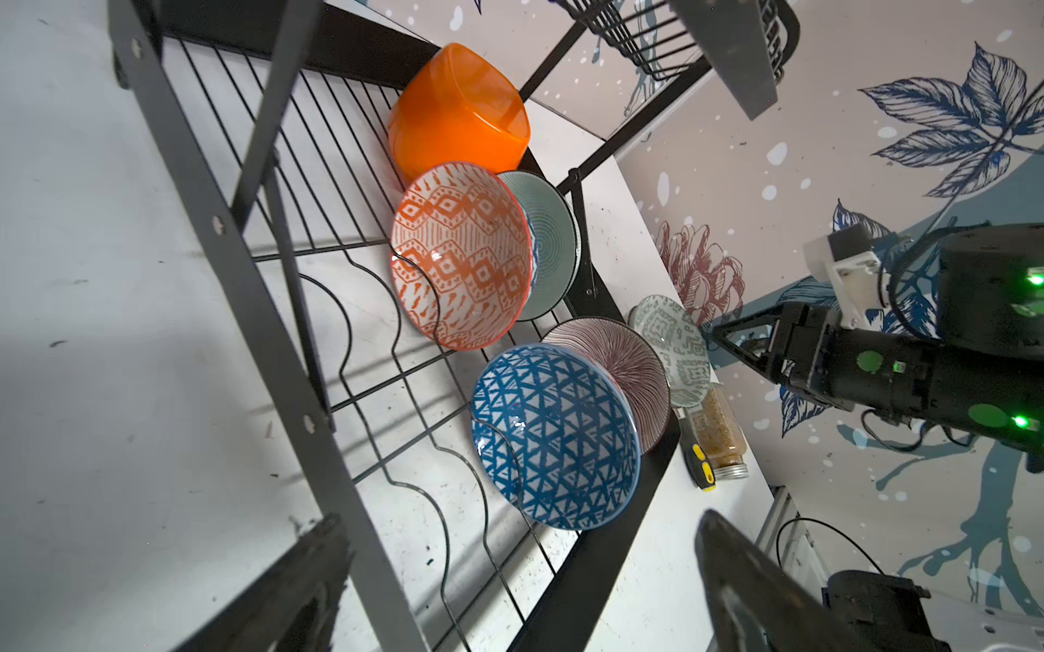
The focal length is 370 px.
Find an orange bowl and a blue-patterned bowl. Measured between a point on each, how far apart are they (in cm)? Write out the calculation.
Orange bowl: at (458, 112), depth ≈ 27.0 cm
Blue-patterned bowl: at (552, 403), depth ≈ 24.7 cm
Gap across the image ≈ 20.7 cm
Depth gap = 27.0 - 24.7 = 2.3 cm
Total distance = √(gap across the image² + depth gap²) = √(20.7² + 2.3²) = 20.8 cm
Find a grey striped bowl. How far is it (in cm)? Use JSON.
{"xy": [552, 223], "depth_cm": 27.9}
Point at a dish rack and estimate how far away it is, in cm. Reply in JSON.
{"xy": [269, 130], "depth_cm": 13.0}
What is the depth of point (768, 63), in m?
0.170
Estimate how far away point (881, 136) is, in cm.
54.7
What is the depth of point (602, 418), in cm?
22.6
